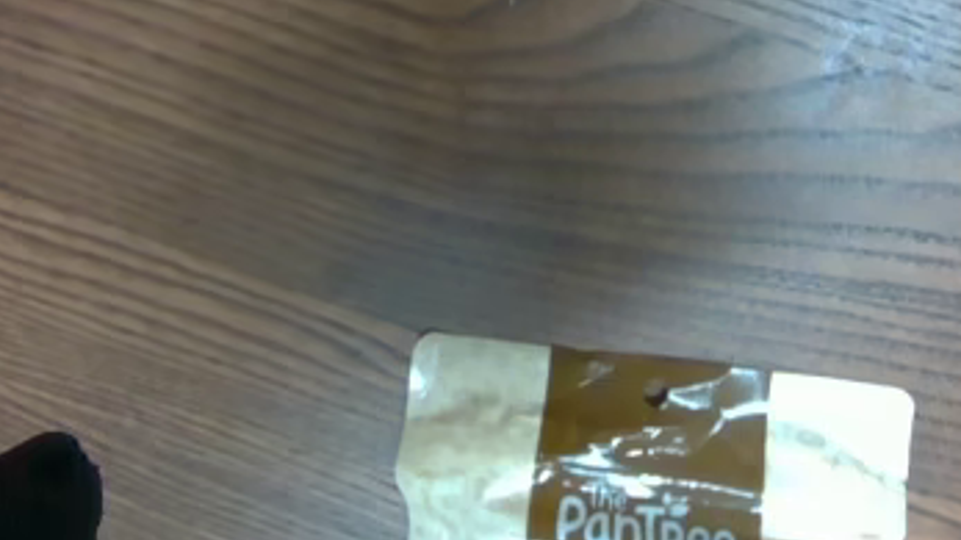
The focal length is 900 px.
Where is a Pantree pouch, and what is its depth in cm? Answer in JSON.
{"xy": [654, 499], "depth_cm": 27.1}
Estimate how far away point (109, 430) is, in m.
0.310
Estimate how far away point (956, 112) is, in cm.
26.2
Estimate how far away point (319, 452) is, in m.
0.302
